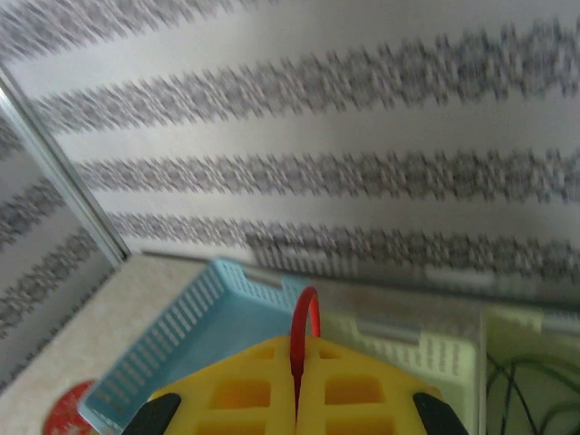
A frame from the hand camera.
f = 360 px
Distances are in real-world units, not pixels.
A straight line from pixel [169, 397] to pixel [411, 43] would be 41.4 centimetres long.
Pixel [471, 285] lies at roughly 55.6 centimetres from the camera.
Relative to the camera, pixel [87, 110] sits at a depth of 62.0 centimetres.
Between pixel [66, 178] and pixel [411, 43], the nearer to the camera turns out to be pixel [411, 43].
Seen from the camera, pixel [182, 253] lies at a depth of 80.0 centimetres.
